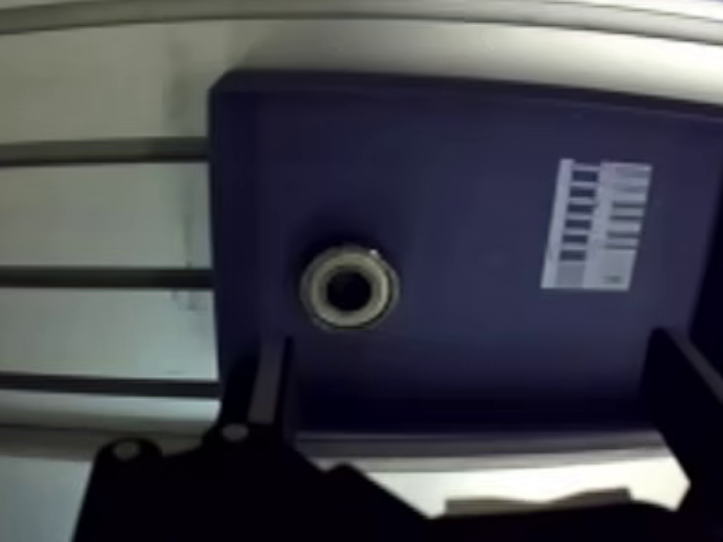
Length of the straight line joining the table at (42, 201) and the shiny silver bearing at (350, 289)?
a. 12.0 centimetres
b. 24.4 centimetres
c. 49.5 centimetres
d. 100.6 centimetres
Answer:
a.
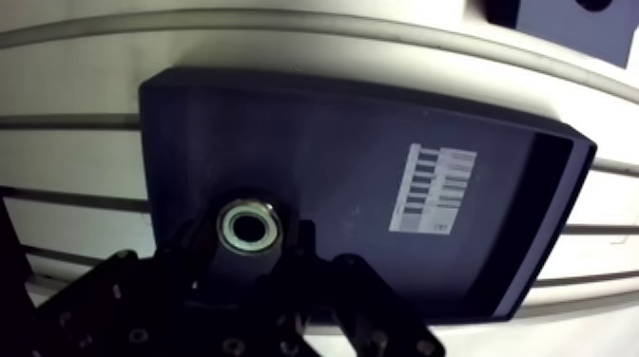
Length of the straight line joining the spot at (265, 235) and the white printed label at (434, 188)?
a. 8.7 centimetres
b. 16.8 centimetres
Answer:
a.
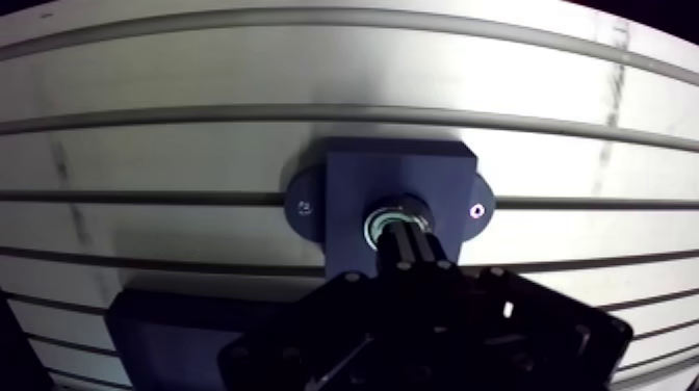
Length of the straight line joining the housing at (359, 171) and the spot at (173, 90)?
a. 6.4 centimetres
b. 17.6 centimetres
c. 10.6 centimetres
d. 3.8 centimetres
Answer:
c.
